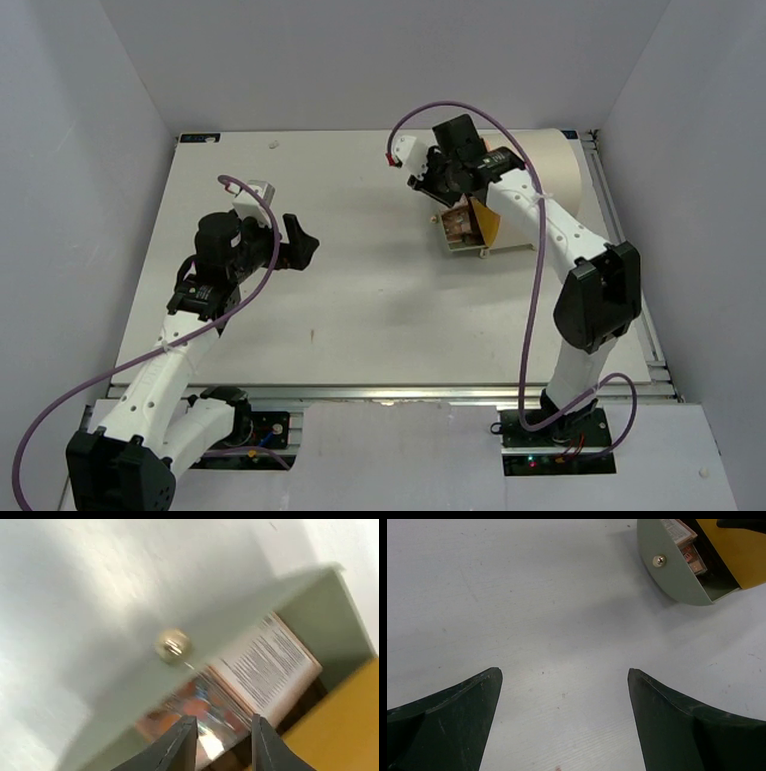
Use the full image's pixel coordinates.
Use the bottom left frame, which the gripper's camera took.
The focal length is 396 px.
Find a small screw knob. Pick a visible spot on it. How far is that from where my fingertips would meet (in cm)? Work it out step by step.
Where the fingertips would meet: pixel (223, 724), depth ≈ 14.9 cm
Small screw knob: pixel (170, 645), depth ≈ 24.8 cm
Forward = object depth - fingertip depth = 24.8 - 14.9 = 9.9 cm
Right of the fingertips ≈ -3.7 cm
Down from the fingertips ≈ -3.8 cm
Total distance = sqrt(forward^2 + right^2 + down^2) = sqrt(9.9^2 + (-3.7)^2 + (-3.8)^2) = 11.2 cm
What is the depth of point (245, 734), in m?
0.27
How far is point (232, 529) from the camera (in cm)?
30.4
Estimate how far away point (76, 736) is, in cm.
29.2
